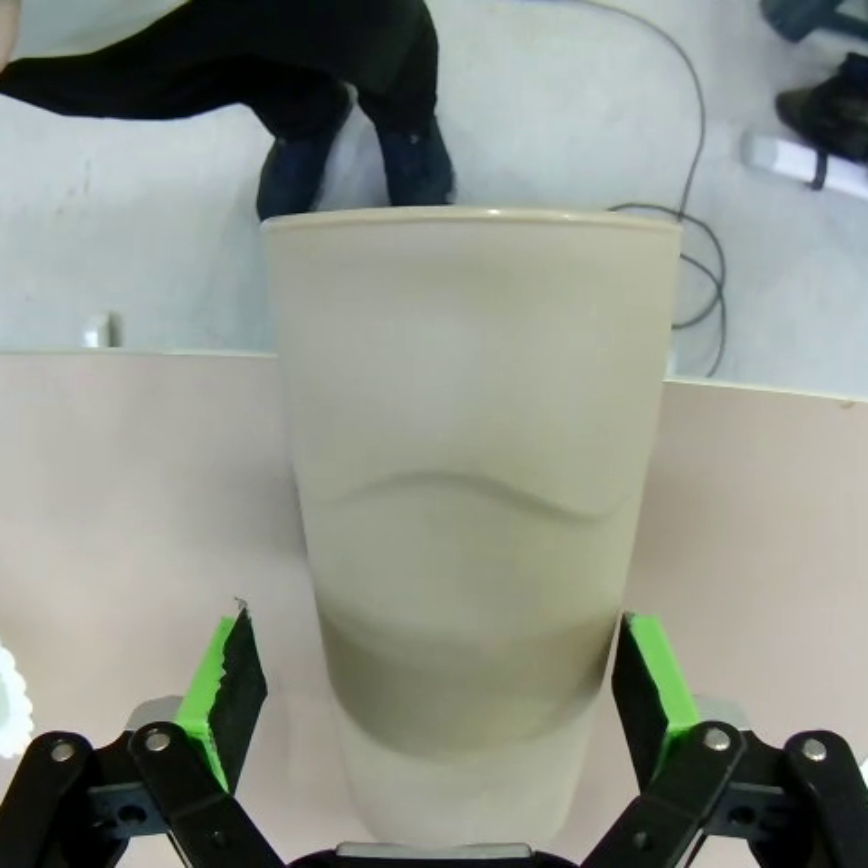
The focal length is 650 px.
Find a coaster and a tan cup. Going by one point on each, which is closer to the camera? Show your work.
Coaster: at (6, 677), depth ~ 23.8 cm
Tan cup: at (471, 415), depth ~ 10.4 cm
Compare the depths: 10.4 < 23.8
Closer to the camera: tan cup
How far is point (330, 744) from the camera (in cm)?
22.1
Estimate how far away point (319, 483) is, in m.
0.12
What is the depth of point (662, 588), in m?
0.19
